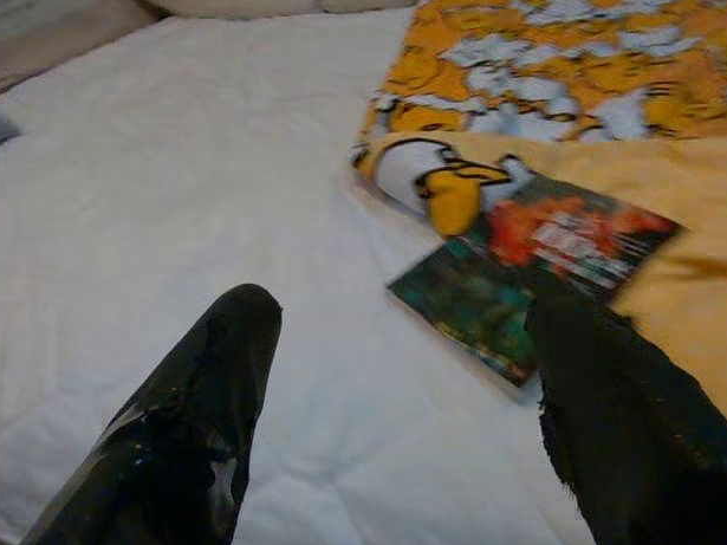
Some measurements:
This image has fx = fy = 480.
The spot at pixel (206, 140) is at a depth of 0.661 m.
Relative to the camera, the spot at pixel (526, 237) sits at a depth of 0.396 m.
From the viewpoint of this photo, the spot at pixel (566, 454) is 0.083 m away.
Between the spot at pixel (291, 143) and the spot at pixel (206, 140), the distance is 0.128 m.
